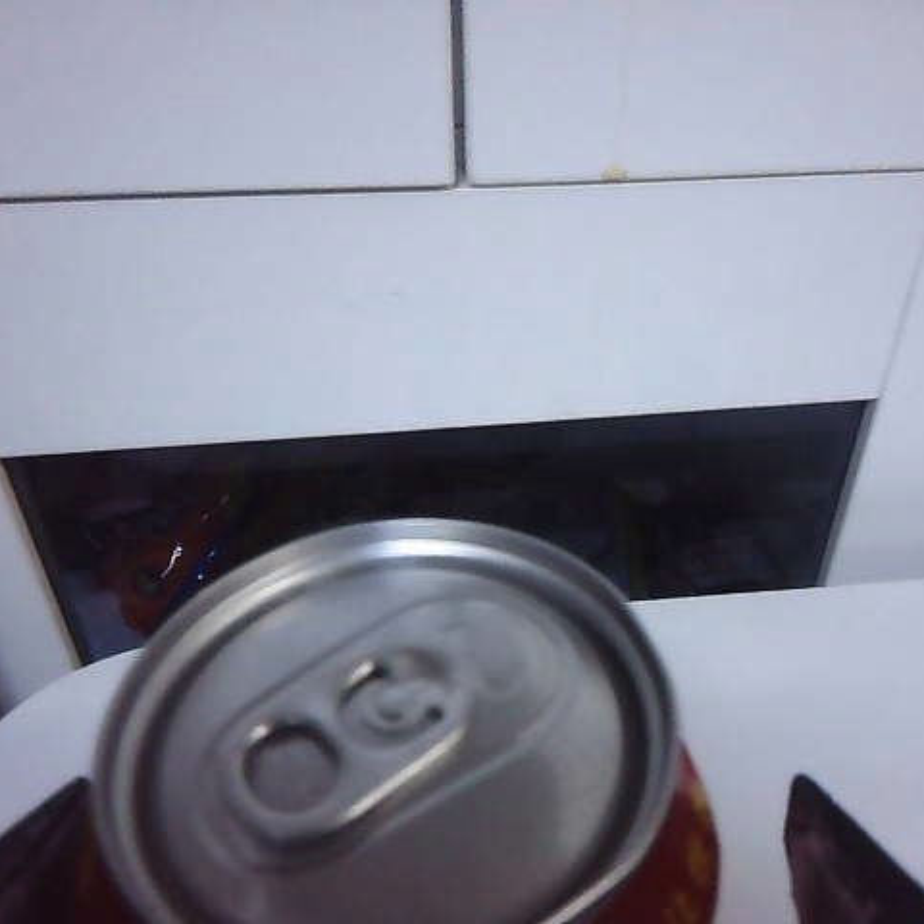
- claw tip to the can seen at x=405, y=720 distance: 19 millimeters
